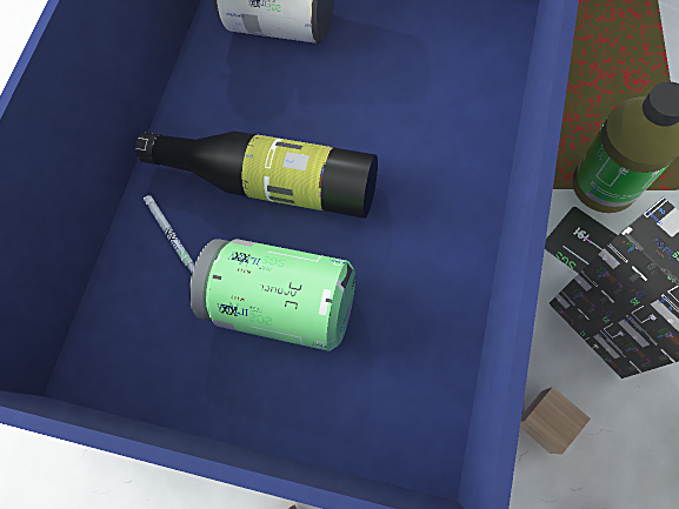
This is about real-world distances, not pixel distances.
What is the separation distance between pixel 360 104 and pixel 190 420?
1.164 feet

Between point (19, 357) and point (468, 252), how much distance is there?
15.92 inches

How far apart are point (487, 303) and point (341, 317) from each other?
0.454ft

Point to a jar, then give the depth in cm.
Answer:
[273, 292], 43.1 cm

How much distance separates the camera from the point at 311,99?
0.581 meters

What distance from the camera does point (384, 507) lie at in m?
0.288

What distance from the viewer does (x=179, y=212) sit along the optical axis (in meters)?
0.553

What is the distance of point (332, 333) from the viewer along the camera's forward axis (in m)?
0.431

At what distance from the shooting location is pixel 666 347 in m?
0.360

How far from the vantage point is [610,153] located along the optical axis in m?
0.434

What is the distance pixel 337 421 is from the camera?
1.531 feet

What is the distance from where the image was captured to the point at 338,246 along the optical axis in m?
0.521

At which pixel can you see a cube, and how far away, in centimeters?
[553, 421], 41.6 centimeters

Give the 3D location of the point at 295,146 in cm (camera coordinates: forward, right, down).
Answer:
(49.8, -3.9, -9.9)

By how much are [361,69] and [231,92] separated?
0.144m

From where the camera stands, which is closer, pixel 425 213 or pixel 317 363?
pixel 317 363

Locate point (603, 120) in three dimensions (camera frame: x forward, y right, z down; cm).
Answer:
(53.8, 26.7, -13.5)
